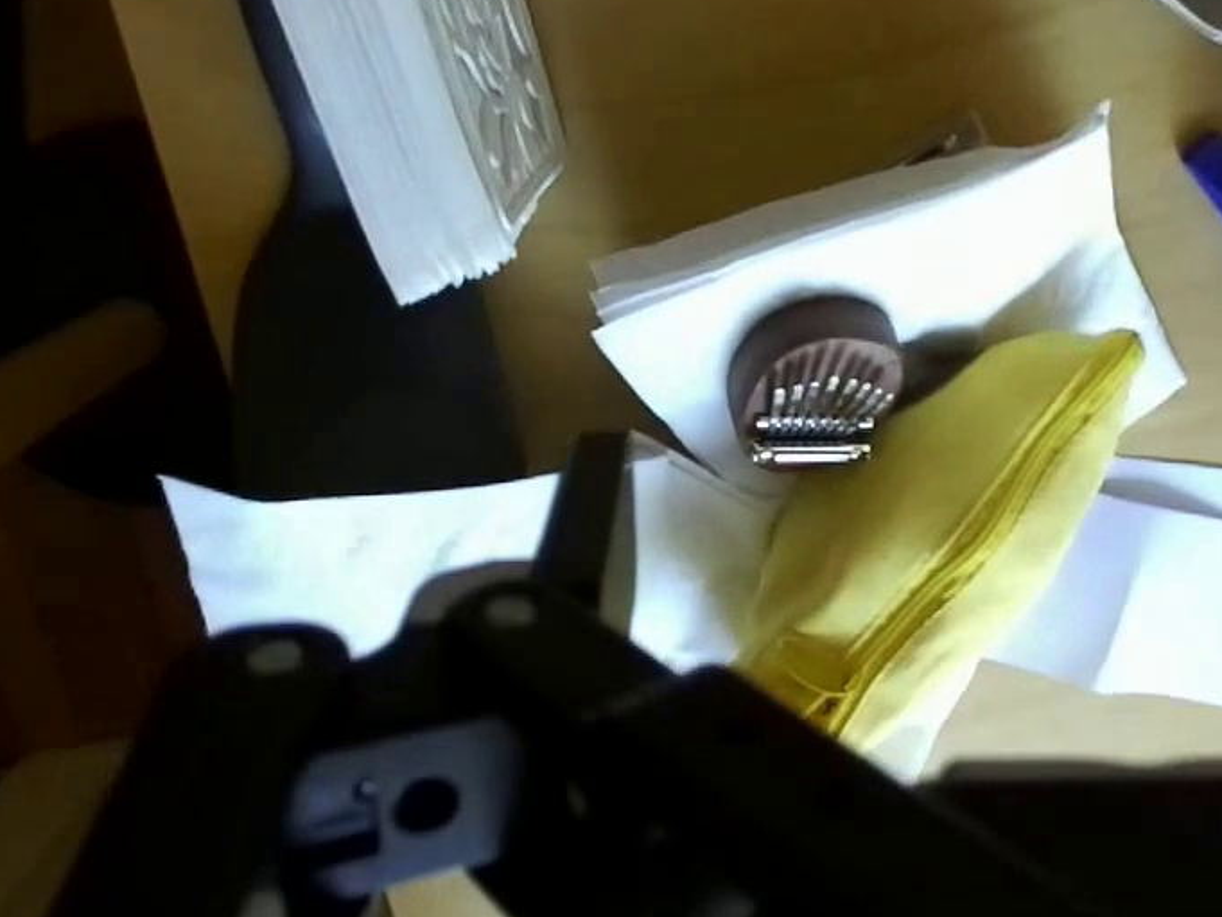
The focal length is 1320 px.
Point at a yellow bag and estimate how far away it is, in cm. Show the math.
Position in the image: (919, 539)
Edge pixels: (873, 449), (1041, 590)
Apparent span = sqrt((1041 - 873)^2 + (590 - 449)^2) = 219 px
Actual span: about 7.0 cm
Depth = focal length * actual span / apparent span = 1320 * 7.0 / 219 = 42.2 cm
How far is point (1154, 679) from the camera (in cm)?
51.5
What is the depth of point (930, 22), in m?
0.439
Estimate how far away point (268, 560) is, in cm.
42.0
